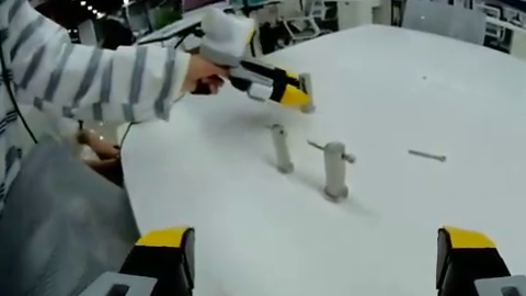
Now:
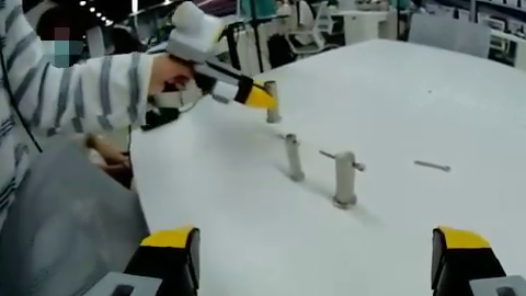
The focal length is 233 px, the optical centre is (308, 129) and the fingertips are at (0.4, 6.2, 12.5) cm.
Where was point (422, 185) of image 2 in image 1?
[416, 176]
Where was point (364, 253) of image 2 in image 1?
[356, 249]
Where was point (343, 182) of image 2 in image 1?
[333, 174]
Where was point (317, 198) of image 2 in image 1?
[307, 191]
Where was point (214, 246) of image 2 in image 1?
[209, 243]
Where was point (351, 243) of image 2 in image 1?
[342, 239]
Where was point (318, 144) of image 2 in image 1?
[306, 134]
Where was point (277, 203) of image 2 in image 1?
[267, 196]
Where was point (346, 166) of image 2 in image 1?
[336, 157]
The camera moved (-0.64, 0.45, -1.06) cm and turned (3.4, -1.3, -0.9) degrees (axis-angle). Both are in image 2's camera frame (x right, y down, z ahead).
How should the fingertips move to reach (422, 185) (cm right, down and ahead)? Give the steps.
Same point in image 1: (416, 176)
Lens distortion: too large to triangulate
Depth ~ 25.4 cm
Right of the camera ~ 13.9 cm
Down from the camera ~ 6.9 cm
From the fingertips = (right, down, depth) - fingertips = (13.9, 6.9, 25.4) - (0.4, 6.2, 12.5) = (13.5, 0.7, 12.9) cm
Between the fingers? no
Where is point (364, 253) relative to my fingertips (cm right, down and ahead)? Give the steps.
Same point in image 1: (356, 249)
Lens distortion: too large to triangulate
Depth ~ 19.1 cm
Right of the camera ~ 5.2 cm
Down from the camera ~ 11.6 cm
From the fingertips = (right, down, depth) - fingertips = (5.2, 11.6, 19.1) - (0.4, 6.2, 12.5) = (4.8, 5.4, 6.6) cm
Between the fingers? no
